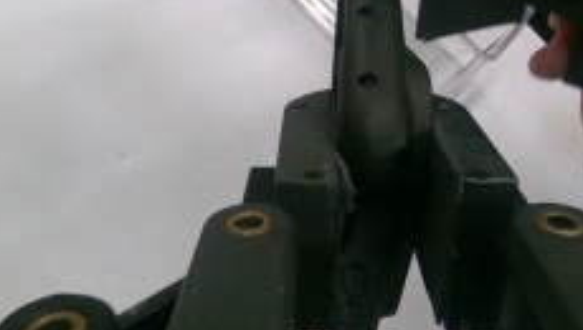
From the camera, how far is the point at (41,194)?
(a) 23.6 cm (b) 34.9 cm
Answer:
a
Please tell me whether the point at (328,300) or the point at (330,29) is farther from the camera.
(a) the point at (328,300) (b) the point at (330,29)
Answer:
b
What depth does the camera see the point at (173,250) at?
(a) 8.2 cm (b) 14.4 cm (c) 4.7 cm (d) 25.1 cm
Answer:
d
